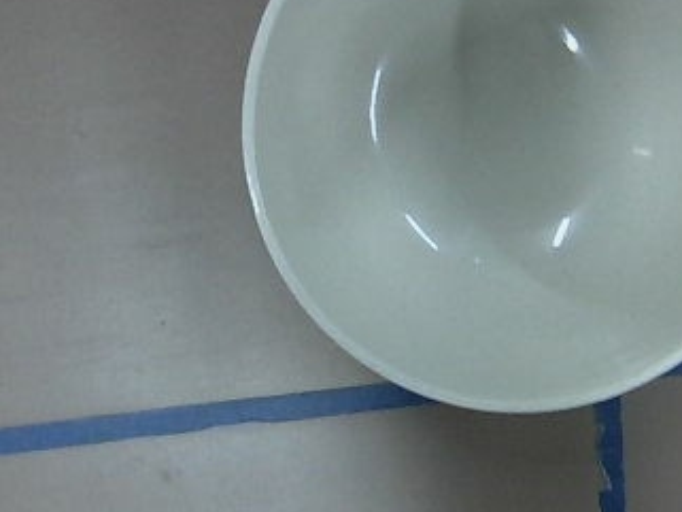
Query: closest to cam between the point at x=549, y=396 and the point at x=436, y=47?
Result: The point at x=549, y=396
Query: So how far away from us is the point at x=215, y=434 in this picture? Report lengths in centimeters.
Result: Roughly 35.2 centimetres
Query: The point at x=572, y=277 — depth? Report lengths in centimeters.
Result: Roughly 31.9 centimetres
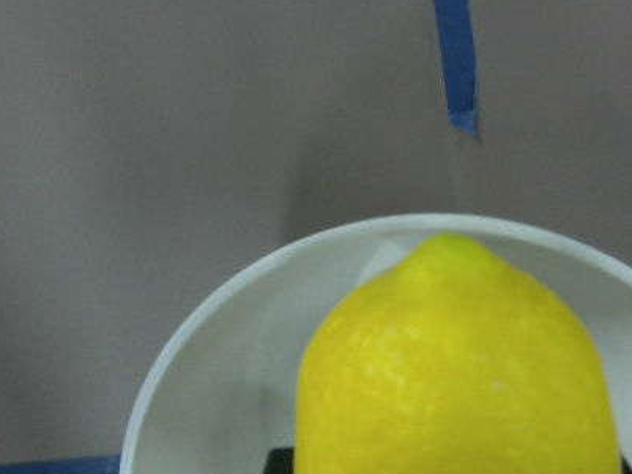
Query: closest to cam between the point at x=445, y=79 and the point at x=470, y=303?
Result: The point at x=470, y=303
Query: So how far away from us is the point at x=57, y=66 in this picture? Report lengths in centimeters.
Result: Roughly 23.7 centimetres
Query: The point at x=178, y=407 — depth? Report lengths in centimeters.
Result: Roughly 18.5 centimetres
